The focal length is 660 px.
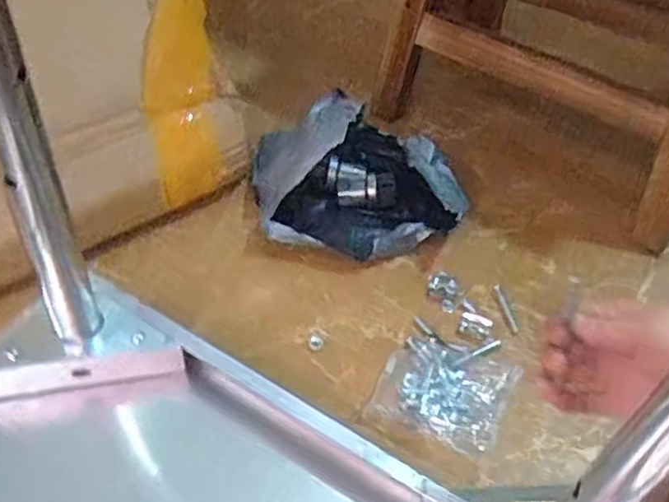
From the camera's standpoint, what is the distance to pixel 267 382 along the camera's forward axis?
1.773 feet

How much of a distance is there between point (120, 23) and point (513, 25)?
603 millimetres

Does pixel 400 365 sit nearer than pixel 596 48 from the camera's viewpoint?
Yes

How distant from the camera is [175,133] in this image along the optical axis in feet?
2.252

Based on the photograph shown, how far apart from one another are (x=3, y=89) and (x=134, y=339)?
24.0 cm

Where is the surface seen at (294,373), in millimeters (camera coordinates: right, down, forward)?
(-36, 111, 597)

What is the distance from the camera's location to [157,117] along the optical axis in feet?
2.222

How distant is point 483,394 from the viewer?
0.569 metres

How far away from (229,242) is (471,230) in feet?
0.891

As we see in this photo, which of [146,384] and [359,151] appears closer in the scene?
[146,384]

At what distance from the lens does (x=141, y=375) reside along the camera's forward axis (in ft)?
1.853

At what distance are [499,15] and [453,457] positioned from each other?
26.52 inches

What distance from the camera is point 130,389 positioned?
22.59 inches

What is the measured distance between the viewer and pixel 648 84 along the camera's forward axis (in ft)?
3.015

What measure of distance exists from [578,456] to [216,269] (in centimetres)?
39.1

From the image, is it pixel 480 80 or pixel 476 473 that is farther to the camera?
pixel 480 80

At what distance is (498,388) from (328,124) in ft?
1.040

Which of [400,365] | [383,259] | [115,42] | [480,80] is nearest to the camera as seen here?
[400,365]

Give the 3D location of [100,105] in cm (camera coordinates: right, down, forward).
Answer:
(-41.1, -25.6, 116.8)

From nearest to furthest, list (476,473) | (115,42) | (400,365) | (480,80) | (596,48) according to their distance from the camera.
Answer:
1. (476,473)
2. (400,365)
3. (480,80)
4. (596,48)
5. (115,42)

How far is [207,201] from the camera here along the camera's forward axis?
28.57 inches

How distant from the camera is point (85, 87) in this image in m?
1.137

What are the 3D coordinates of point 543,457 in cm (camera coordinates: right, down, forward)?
(17.7, 17.4, 55.2)
